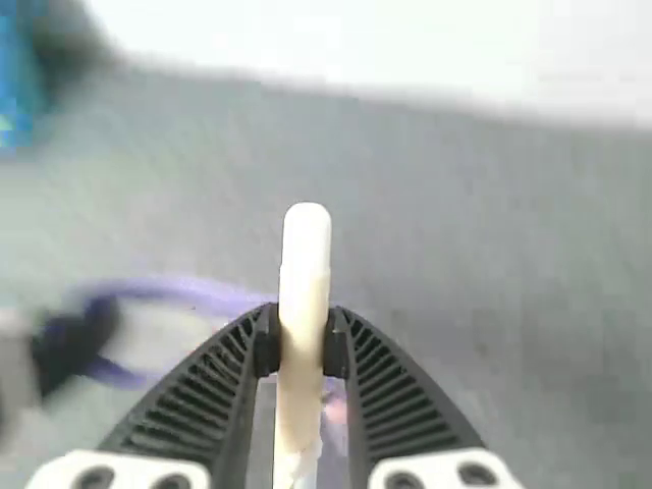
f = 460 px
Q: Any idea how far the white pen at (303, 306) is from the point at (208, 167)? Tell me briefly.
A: That's roughly 42 cm.
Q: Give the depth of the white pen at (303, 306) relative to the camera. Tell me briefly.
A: Roughly 12 cm from the viewpoint.
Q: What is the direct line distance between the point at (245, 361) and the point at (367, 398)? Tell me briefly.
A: 3 cm or so.
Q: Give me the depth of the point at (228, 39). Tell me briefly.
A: Depth: 50 cm.
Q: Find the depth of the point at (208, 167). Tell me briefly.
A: The point at (208, 167) sits about 50 cm away.
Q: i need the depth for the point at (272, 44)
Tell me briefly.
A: Around 49 cm.
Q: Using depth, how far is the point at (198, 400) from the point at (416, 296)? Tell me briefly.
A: Around 32 cm.
